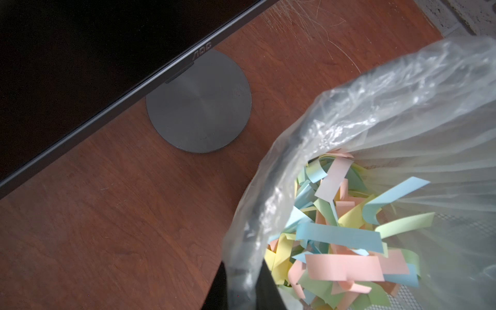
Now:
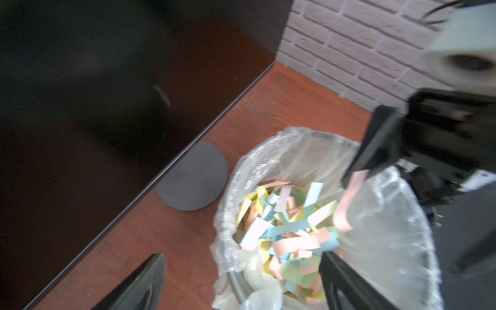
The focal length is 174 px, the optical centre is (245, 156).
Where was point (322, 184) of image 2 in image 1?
[423, 183]
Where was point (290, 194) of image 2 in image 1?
[345, 176]
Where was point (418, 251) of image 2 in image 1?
out of view
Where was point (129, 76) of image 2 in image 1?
out of view
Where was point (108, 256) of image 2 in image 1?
[82, 182]
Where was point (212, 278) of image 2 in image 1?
[207, 241]
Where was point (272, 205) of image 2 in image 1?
[312, 185]
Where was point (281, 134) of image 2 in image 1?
[450, 53]
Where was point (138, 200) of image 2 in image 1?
[91, 127]
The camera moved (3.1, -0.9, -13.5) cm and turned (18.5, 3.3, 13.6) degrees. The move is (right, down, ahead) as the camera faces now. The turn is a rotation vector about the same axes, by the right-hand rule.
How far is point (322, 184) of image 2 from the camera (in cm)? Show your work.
Match in image 1: (423, 183)
Lens distortion: small
Without the rotation = (423, 183) rotated by (-18.5, -3.3, -13.6) degrees = (422, 197)
Disparity in x = 422 - 322 = 100 px
Pixels from centre = 422 - 245 = 177 px
Depth = (focal length * move right - pixels from centre * move ahead) / disparity = (174 * 3.1 - 177 * (-13.5)) / 100 = (539.4 - (-2389.5)) / 100 = 2928.9 / 100 = 29.3 cm
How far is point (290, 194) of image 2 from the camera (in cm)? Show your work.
Match in image 1: (345, 176)
Lens distortion: small
Without the rotation = (345, 176) rotated by (-18.5, -3.3, -13.6) degrees = (347, 210)
Disparity in x = 347 - 290 = 57 px
Pixels from centre = 347 - 245 = 102 px
Depth = (focal length * move right - pixels from centre * move ahead) / disparity = (174 * 3.1 - 102 * (-13.5)) / 57 = (539.4 - (-1377)) / 57 = 1916.4 / 57 = 33.6 cm
